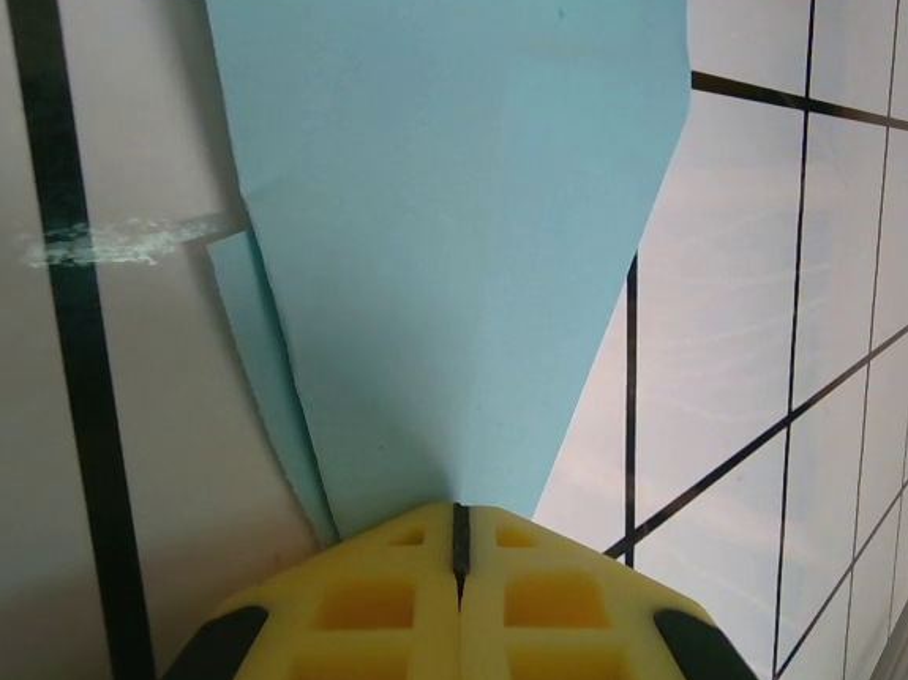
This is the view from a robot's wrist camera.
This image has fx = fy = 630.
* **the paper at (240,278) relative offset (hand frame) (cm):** 2.5 left, then 4.5 up, then 0.5 back
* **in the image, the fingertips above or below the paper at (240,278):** below
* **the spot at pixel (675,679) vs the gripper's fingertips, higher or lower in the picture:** lower
